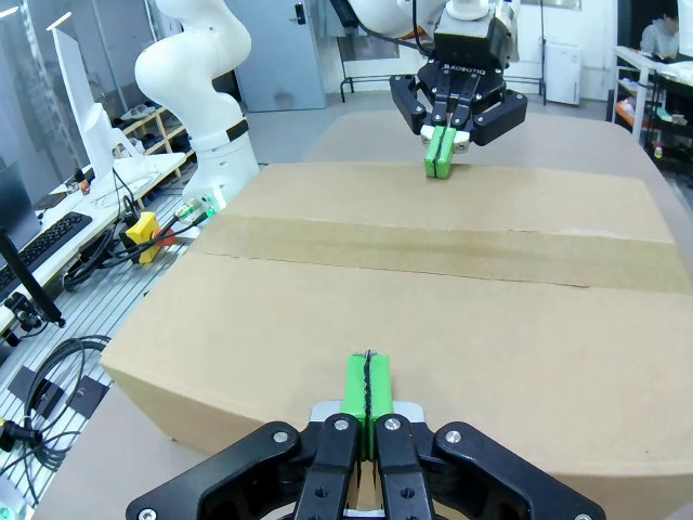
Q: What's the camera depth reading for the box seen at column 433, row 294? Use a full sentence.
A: From the look of it, the box seen at column 433, row 294 is 18.9 cm from the camera.
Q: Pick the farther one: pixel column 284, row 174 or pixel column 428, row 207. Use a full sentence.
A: Between pixel column 284, row 174 and pixel column 428, row 207, the greater distance from the camera belongs to pixel column 284, row 174.
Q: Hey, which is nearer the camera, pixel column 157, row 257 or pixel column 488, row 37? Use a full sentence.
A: In the depth comparison of pixel column 157, row 257 and pixel column 488, row 37, the closer one is pixel column 488, row 37.
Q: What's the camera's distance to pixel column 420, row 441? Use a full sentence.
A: The estimated depth of pixel column 420, row 441 from the camera is 9.8 cm.
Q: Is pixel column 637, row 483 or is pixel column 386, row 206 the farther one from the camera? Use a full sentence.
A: Of pixel column 637, row 483 and pixel column 386, row 206, the one farther from the camera is pixel column 386, row 206.
